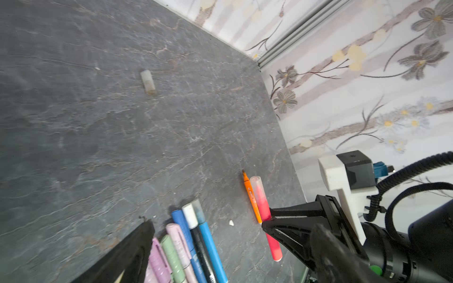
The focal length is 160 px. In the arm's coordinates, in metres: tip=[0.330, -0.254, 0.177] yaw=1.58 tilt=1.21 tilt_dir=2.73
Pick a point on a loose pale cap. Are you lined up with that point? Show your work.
Loose pale cap: at (148, 82)
Where the gripper would land, going straight down: (130, 236)
Gap right in the image: about -0.041 m, after correcting for the viewing angle (in raw pixels, the point is right of the landing spot)
Gap up in the image: about 0.205 m
Image right, in the arm's axes = (cos(yaw), sin(yaw)) = (cos(1.58), sin(1.58)) = (-0.009, 1.000)
Image up, in the arm's axes = (-sin(yaw), cos(yaw)) = (-1.000, -0.009)
Move = gap right * image right + gap up * image up = -0.041 * (-0.009, 1.000) + 0.205 * (-1.000, -0.009) = (-0.205, -0.043) m
Target = tip + move = (0.330, -0.254) + (-0.205, -0.043) = (0.125, -0.297) m
Distance to move = sqrt((-0.205)^2 + (-0.043)^2) = 0.209 m
Lined up (within 0.02 m)? 0.209 >= 0.02, so no
